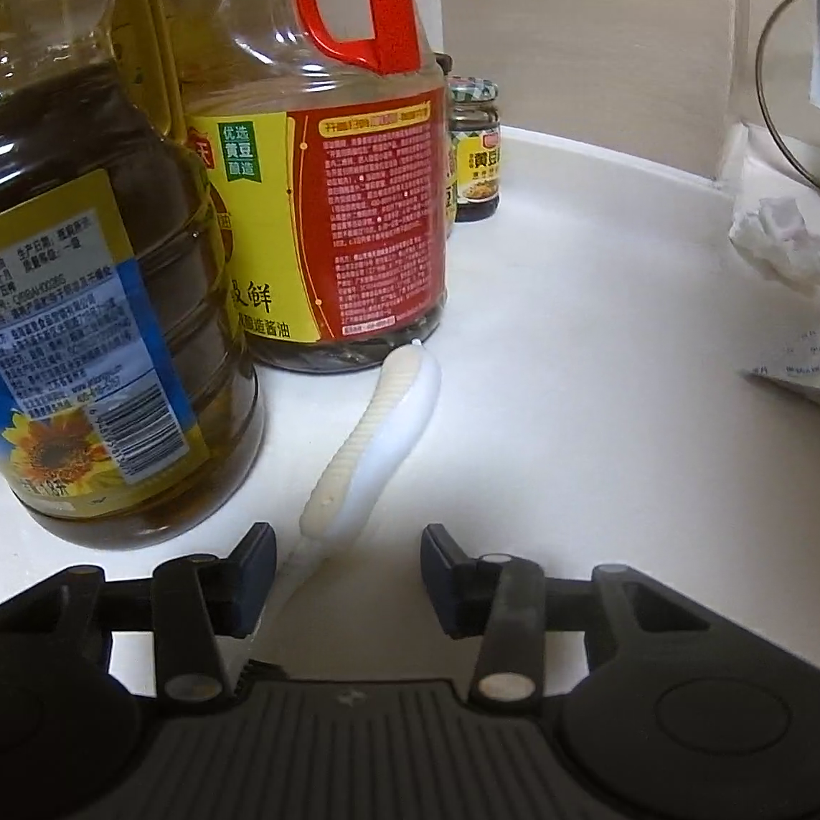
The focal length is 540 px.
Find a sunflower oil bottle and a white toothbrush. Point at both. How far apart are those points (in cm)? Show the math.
Sunflower oil bottle: pixel (57, 352), depth ≈ 12.2 cm
White toothbrush: pixel (365, 445), depth ≈ 19.7 cm
Offset in the image plane ≈ 8.5 cm
Depth offset = 19.7 - 12.2 = 7.5 cm
Straight-line distance = √(offset in the image plane² + depth offset²) = √(8.5² + 7.5²) = 11.3 cm
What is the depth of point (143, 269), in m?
0.128
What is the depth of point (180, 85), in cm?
16.2
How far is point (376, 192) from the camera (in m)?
0.187
